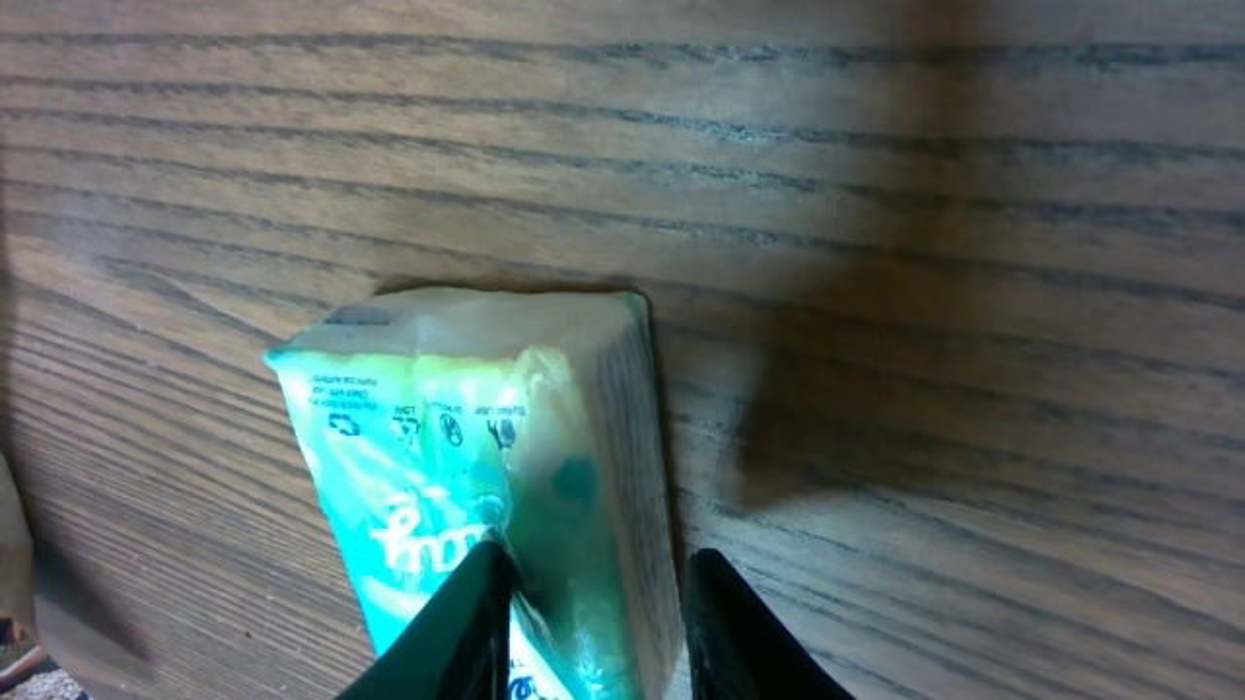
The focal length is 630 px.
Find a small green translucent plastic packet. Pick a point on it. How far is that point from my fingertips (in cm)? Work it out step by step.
Where the fingertips would meet: at (615, 579), depth: about 9.5 cm
Small green translucent plastic packet: at (473, 395), depth: about 8.0 cm
Ahead = object depth - fingertip depth = 8.0 - 9.5 = -1.5 cm
Right of the fingertips: about -1.8 cm
Down from the fingertips: about -2.9 cm
Distance = sqrt(ahead^2 + right^2 + down^2) = sqrt((-1.5)^2 + (-1.8)^2 + (-2.9)^2) = 3.7 cm
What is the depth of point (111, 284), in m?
0.133
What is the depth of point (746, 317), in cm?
9.0
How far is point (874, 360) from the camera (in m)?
0.086
